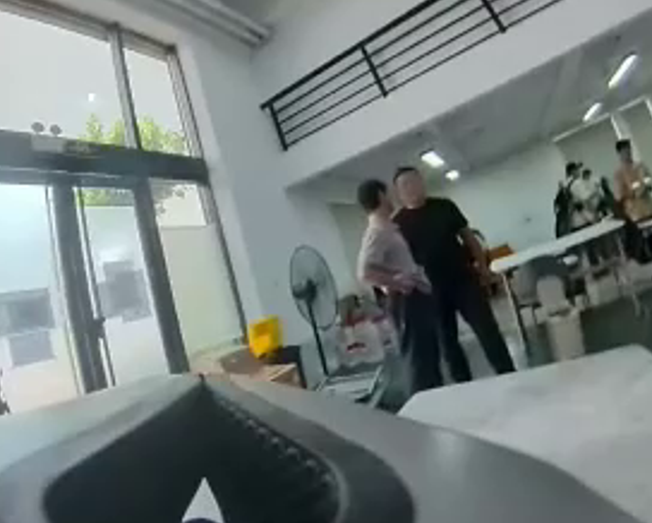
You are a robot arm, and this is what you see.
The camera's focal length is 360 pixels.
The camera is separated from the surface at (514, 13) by 333 centimeters.
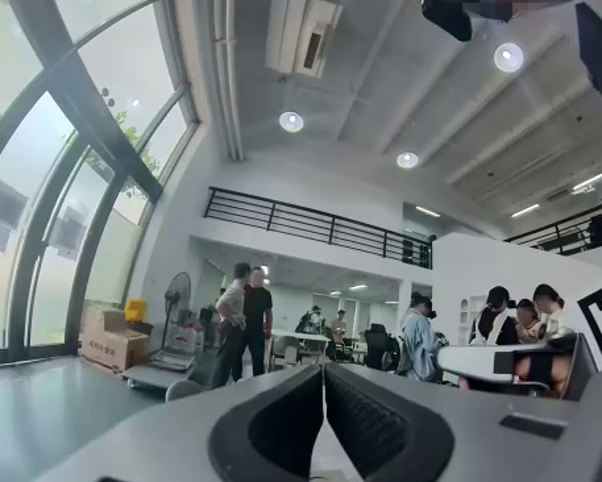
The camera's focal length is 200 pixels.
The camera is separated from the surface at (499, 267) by 278 centimeters.
